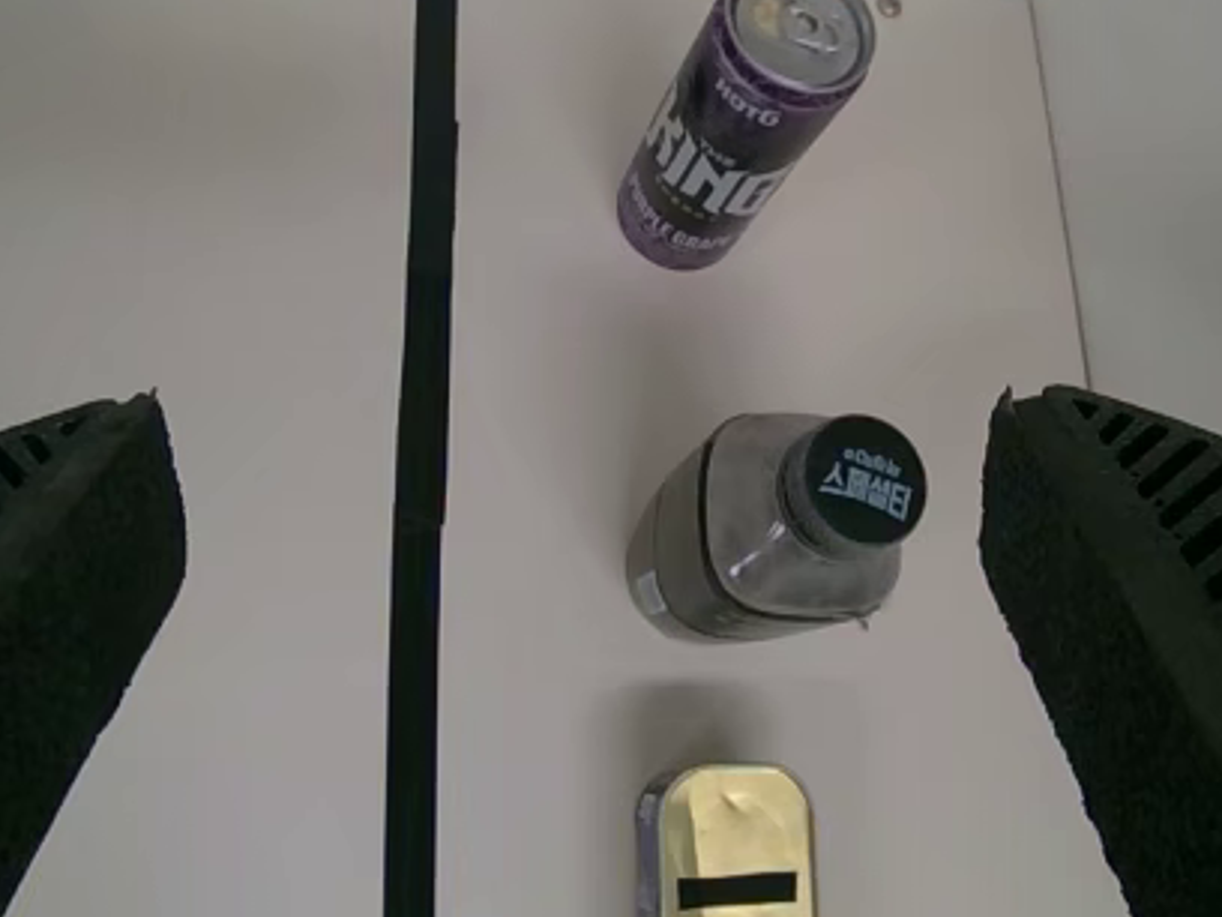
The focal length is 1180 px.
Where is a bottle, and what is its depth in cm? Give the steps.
Location: (768, 537)
Opposite edges: (775, 415), (775, 633)
Size in pixels = 633 - 415 = 218 px
Physical size ≈ 6.9 cm
Distance = focal length · physical size / size in pixels = 1180 · 6.9 / 218 = 37.3 cm
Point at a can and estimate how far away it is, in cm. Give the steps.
Location: (780, 52)
Opposite edges: (683, 67), (795, 157)
Size in pixels = √((795 - 683)² + (157 - 67)²) = 144 px
Physical size ≈ 5.1 cm
Distance = focal length · physical size / size in pixels = 1180 · 5.1 / 144 = 41.8 cm
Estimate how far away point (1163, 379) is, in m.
0.520
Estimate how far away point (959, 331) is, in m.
0.554
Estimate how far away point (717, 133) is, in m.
0.420
